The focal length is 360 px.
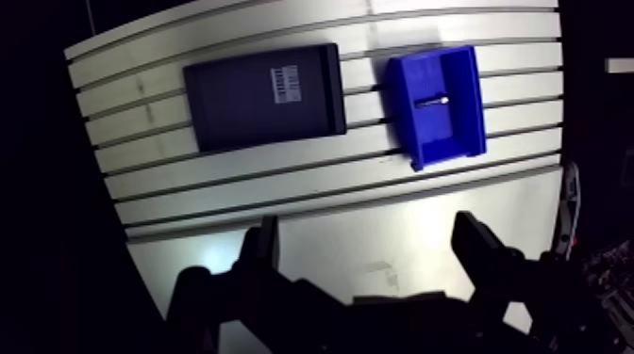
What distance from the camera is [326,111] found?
19.65 inches

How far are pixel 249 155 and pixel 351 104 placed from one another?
16.6 cm

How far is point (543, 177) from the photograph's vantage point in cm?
53.3

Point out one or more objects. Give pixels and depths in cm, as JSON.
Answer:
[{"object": "small white label", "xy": [286, 78], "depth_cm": 48.2}, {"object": "slotted aluminium table", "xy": [377, 226], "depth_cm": 57.0}, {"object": "blue bin", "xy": [444, 132], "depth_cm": 51.6}]

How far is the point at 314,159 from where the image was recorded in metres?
0.536

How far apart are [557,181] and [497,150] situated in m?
0.149

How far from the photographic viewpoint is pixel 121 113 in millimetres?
504

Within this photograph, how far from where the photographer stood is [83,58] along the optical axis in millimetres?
468

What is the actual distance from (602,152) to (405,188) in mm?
1749

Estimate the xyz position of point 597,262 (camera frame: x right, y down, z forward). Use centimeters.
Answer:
(183.4, 50.9, 166.1)

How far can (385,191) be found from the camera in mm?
558

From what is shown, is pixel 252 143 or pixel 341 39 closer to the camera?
pixel 341 39

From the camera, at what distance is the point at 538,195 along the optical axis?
547 mm

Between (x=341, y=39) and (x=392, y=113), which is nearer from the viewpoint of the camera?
(x=341, y=39)

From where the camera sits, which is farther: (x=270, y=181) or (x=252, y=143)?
(x=270, y=181)

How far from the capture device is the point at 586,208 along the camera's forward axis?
5.270ft

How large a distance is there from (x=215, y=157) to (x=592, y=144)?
6.277 feet

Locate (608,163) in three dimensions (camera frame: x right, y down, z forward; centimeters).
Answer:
(172.5, -9.8, 150.2)
